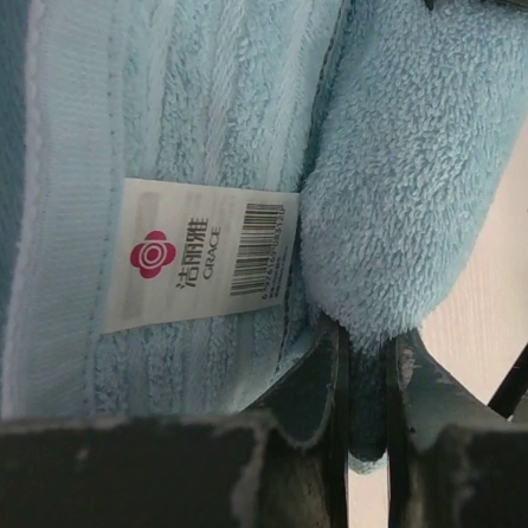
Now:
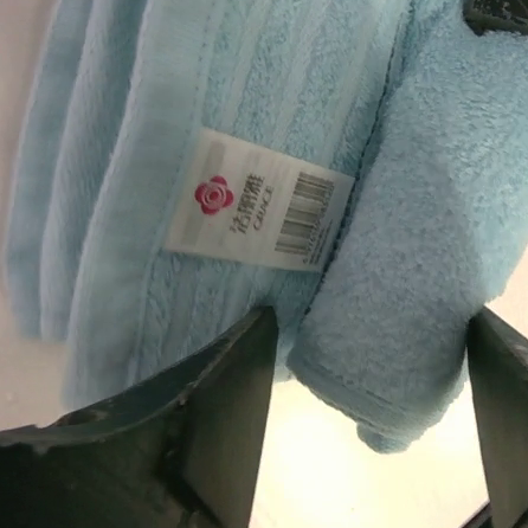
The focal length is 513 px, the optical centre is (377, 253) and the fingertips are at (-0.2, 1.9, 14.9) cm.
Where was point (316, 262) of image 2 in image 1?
[277, 294]
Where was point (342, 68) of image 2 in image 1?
[275, 72]
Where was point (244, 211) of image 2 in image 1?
[190, 262]
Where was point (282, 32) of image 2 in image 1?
[195, 38]
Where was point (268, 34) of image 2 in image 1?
[178, 44]
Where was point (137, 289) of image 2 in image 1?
[82, 388]
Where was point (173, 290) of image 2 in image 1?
[123, 373]
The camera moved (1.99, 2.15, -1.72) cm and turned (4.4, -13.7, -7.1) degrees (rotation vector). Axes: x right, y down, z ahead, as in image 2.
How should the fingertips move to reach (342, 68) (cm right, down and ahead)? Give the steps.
In image 1: (275, 72)
Lens distortion: small
With the camera's turn undone = (275, 72) rotated by (-4.4, 13.7, 7.1) degrees = (419, 114)
Disparity in x = 419 − 342 = 77 px
Pixels from centre = 419 − 377 = 42 px
Depth = (focal length × move right − pixels from centre × move ahead) / disparity = (513 × 1.99 − 42 × (-1.72)) / 77 = (1020.87 − (-72.24)) / 77 = 1093.11 / 77 = 14.2 cm
Right of the camera = (x − centre x) × depth / focal length = (342 − 377) × 14.2 / 513 = -1.0 cm
Down from the camera = (y − centre y) × depth / focal length = (68 − 253) × 14.2 / 513 = -5.1 cm
From the fingertips = (right, down, depth) − fingertips = (-1.0, -5.1, 14.2) − (-0.2, 1.9, 14.9) = (-0.8, -7.0, -0.7) cm
Would closing now pinch that exact spot? no
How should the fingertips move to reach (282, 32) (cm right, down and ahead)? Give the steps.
In image 1: (195, 38)
Lens distortion: small
With the camera's turn undone = (195, 38) rotated by (-4.4, 13.7, 7.1) degrees = (351, 80)
Disparity in x = 351 − 282 = 69 px
Pixels from centre = 351 − 377 = -26 px
Depth = (focal length × move right − pixels from centre × move ahead) / disparity = (513 × 1.99 − (-26) × (-1.72)) / 69 = (1020.87 − 44.72) / 69 = 976.15 / 69 = 14.1 cm
Right of the camera = (x − centre x) × depth / focal length = (282 − 377) × 14.1 / 513 = -2.6 cm
Down from the camera = (y − centre y) × depth / focal length = (32 − 253) × 14.1 / 513 = -6.1 cm
From the fingertips = (right, down, depth) − fingertips = (-2.6, -6.1, 14.1) − (-0.2, 1.9, 14.9) = (-2.4, -8.0, -0.8) cm
Would closing now pinch that exact spot? no
